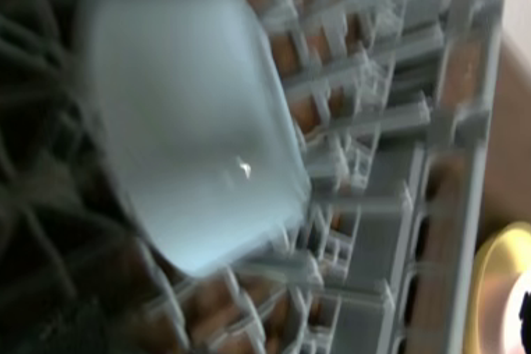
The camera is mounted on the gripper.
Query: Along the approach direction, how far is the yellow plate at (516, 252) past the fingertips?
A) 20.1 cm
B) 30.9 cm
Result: B
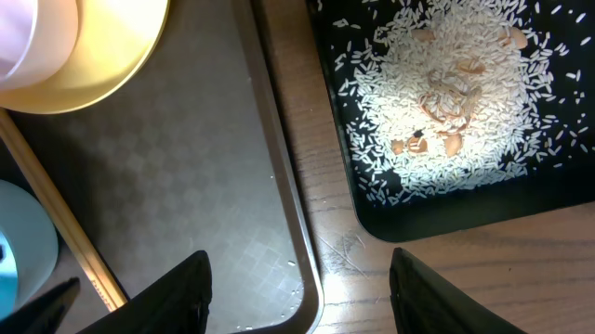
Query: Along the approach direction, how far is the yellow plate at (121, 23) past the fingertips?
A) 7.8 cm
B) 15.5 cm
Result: B
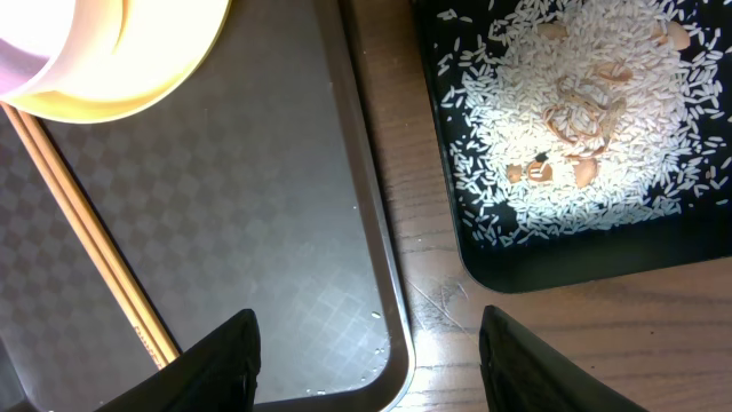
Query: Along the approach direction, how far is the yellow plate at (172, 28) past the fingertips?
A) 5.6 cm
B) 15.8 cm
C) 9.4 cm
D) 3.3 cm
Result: B
